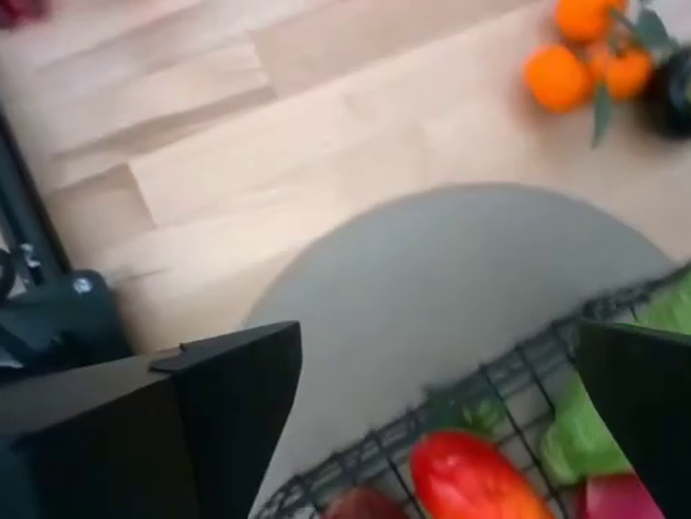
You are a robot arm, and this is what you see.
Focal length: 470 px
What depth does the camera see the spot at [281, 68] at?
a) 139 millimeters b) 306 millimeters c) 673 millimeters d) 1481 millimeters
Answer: b
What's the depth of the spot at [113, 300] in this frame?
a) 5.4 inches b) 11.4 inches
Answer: b
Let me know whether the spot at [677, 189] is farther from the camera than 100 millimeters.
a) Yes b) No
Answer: a
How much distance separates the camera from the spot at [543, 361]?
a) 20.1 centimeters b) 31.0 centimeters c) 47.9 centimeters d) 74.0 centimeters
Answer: b
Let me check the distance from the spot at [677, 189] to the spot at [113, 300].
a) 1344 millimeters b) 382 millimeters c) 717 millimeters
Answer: b
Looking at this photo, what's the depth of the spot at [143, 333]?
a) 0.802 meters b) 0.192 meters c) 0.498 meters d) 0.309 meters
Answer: d
